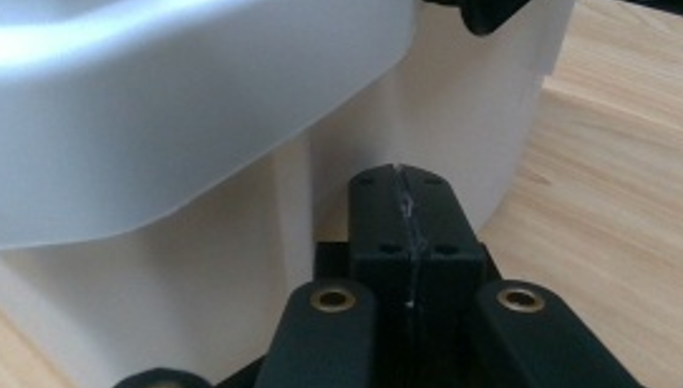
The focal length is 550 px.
**Question:** How far off is pixel (578, 86) from whoever took this picture? Roughly is fine.
**Answer:** 276 millimeters

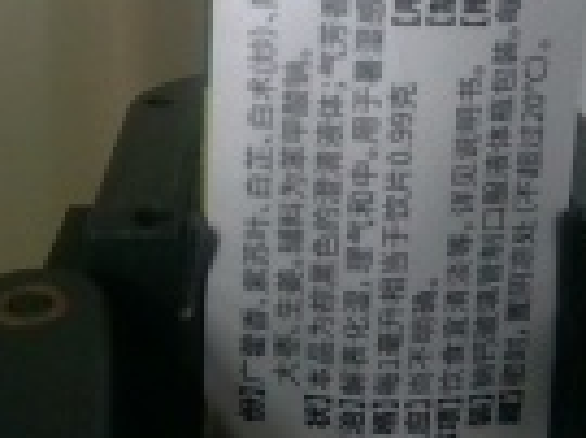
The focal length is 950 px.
**Question:** How far off is pixel (132, 184) from whoever took this picture? Roughly is fine.
**Answer:** 86 millimeters

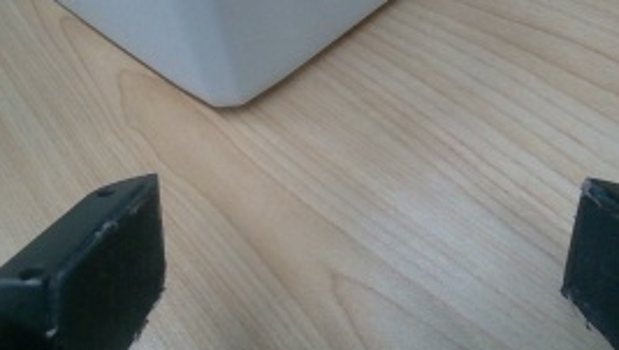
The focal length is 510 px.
**Question:** How far off is pixel (395, 170) from whoever took this picture? Roughly is fine.
**Answer:** 157 millimeters

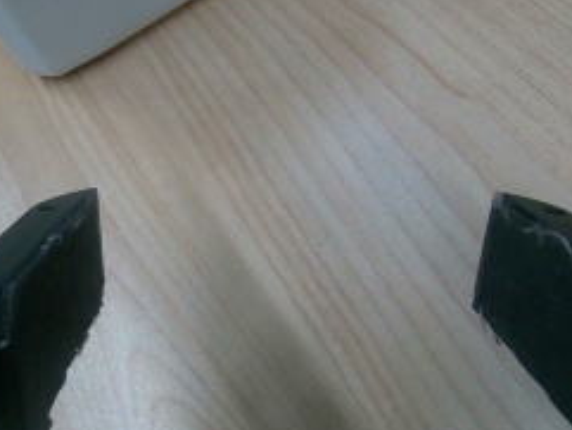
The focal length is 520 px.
**Question:** How far off is pixel (212, 136) from whoever took this picture? Roughly is fine.
**Answer:** 170 millimeters

